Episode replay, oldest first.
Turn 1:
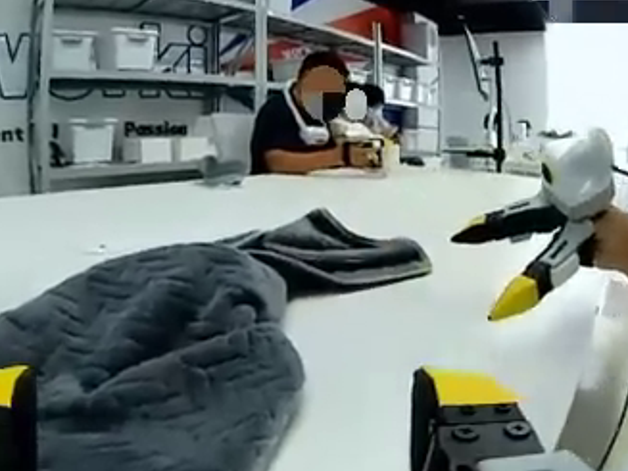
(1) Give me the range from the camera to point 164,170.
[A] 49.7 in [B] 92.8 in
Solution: [B]
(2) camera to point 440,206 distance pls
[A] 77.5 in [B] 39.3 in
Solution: [B]
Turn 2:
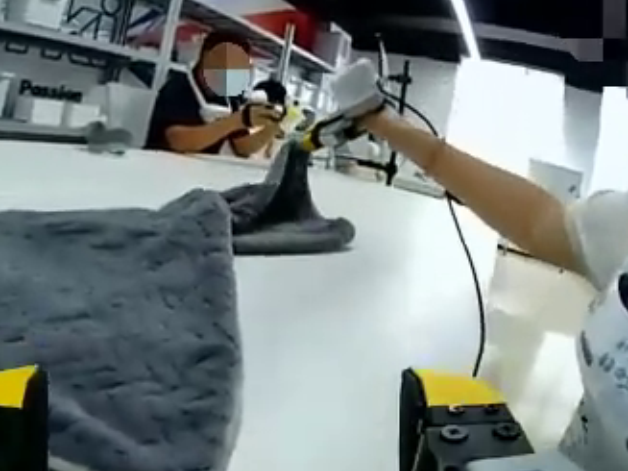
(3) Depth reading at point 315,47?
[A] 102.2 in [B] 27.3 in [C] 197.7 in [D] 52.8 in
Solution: [C]
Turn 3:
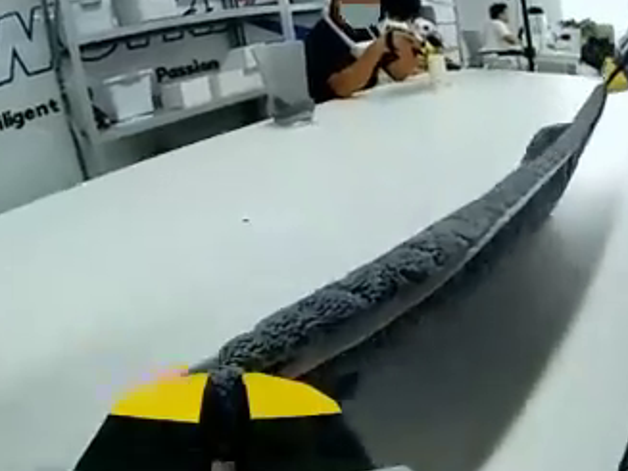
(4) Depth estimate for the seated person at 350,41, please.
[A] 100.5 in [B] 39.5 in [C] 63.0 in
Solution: [C]
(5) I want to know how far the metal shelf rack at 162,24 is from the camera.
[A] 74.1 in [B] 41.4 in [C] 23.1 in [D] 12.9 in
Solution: [A]
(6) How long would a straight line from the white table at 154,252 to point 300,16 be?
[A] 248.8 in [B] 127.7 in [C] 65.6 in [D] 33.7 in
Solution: [B]
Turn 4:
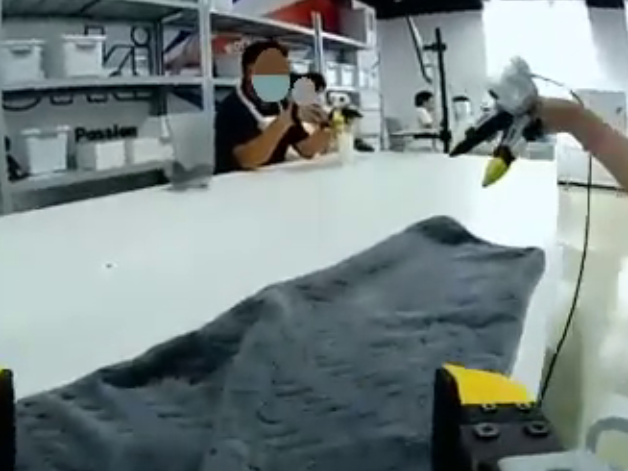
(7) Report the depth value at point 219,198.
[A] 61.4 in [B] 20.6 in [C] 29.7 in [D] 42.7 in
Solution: [D]
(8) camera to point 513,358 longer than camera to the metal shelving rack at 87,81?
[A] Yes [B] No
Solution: [B]
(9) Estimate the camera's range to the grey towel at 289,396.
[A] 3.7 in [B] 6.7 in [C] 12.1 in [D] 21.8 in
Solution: [C]
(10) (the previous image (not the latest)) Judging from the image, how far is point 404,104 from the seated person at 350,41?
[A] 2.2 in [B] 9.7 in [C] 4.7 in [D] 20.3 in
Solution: [D]
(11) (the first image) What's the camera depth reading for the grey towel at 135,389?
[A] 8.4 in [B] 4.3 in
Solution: [A]
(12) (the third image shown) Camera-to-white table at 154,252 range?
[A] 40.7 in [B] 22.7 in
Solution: [B]
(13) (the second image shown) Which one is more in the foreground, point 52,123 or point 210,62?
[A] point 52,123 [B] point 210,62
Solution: [B]
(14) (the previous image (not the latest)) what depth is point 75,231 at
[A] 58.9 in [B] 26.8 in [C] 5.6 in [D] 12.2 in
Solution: [B]
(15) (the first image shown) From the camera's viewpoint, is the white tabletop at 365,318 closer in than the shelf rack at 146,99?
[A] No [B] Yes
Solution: [B]
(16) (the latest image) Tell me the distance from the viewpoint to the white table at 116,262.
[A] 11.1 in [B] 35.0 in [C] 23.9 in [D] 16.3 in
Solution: [C]
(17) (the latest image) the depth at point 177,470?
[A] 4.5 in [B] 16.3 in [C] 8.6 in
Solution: [C]
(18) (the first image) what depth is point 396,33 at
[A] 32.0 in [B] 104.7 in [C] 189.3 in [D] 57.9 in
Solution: [C]
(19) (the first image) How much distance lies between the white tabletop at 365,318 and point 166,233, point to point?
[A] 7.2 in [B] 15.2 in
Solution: [B]
